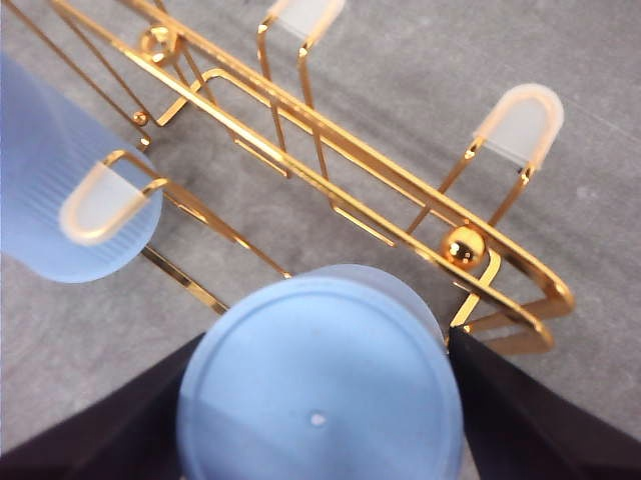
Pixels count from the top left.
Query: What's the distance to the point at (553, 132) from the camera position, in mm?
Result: Roughly 132 millimetres.
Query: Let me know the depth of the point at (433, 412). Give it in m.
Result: 0.08 metres.
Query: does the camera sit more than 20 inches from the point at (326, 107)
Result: Nope
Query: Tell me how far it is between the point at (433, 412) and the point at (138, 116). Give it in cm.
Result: Straight line: 28 centimetres.
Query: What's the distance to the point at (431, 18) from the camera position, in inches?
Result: Somewhere near 12 inches.
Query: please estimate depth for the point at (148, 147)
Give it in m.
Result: About 0.30 metres.
